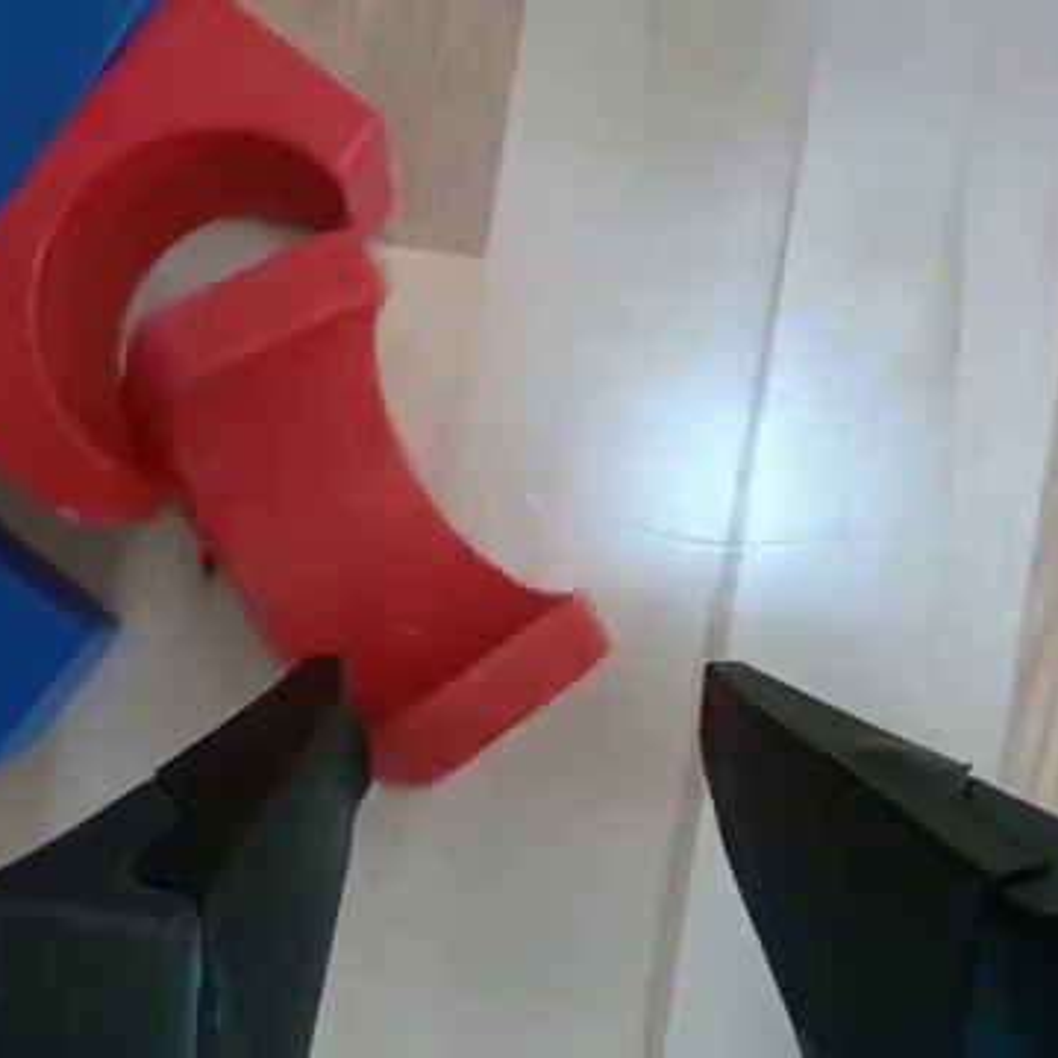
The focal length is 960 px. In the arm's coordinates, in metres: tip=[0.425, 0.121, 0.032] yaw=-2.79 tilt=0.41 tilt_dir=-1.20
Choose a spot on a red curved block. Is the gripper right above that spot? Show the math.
Red curved block: at (360, 545)
Where the gripper would land: (539, 698)
Error right in the picture: about -0.021 m
Error up in the picture: about 0.018 m
Picture right, in the arm's axes = (cos(yaw), sin(yaw)) = (cos(-2.79), sin(-2.79)) = (-0.939, -0.344)
Picture up, in the arm's axes = (-sin(yaw), cos(yaw)) = (0.344, -0.939)
Move = error right * picture right + error up * picture up = -0.021 * (-0.939, -0.344) + 0.018 * (0.344, -0.939) = (0.026, -0.010) m
New position = tip + move = (0.425, 0.121) + (0.026, -0.010) = (0.451, 0.111) m
Distance to move = sqrt(0.026^2 + (-0.010)^2) = 0.028 m
Lined up (within 0.02 m)? 0.028 >= 0.02, so no
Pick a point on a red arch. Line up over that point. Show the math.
Red arch: at (127, 265)
Where the gripper would land: (539, 698)
Error right in the picture: about -0.055 m
Error up in the picture: about 0.056 m
Picture right, in the arm's axes = (cos(yaw), sin(yaw)) = (cos(-2.79), sin(-2.79)) = (-0.939, -0.344)
Picture up, in the arm's axes = (-sin(yaw), cos(yaw)) = (0.344, -0.939)
Move = error right * picture right + error up * picture up = -0.055 * (-0.939, -0.344) + 0.056 * (0.344, -0.939) = (0.071, -0.034) m
New position = tip + move = (0.425, 0.121) + (0.071, -0.034) = (0.496, 0.087) m
Distance to move = sqrt(0.071^2 + (-0.034)^2) = 0.079 m
Lined up already (within 0.02 m)? 0.079 >= 0.02, so no
